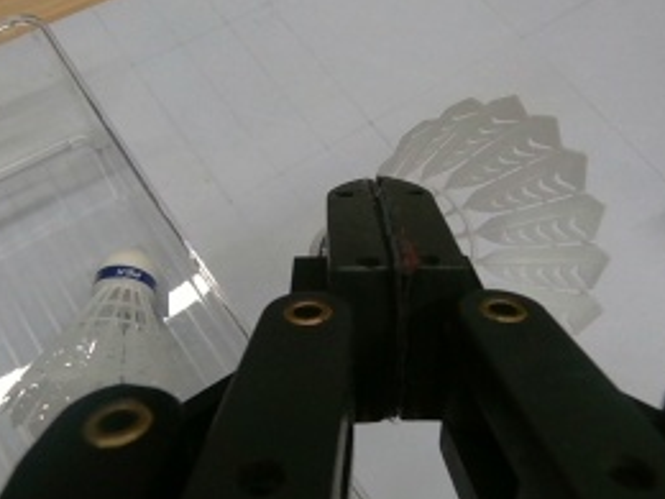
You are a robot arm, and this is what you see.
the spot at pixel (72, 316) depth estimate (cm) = 25.1
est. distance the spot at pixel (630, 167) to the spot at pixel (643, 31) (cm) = 10.9
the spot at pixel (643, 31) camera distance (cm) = 35.4
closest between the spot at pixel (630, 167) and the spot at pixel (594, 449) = spot at pixel (594, 449)
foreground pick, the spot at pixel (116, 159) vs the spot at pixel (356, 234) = spot at pixel (356, 234)
